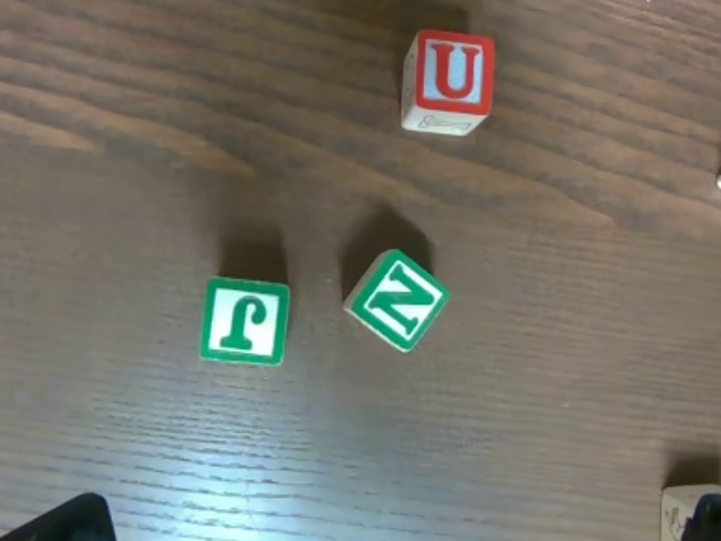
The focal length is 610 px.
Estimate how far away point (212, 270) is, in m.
0.247
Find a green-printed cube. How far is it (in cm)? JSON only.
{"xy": [396, 300], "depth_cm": 22.9}
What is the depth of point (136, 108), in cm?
24.0
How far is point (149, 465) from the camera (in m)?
0.246
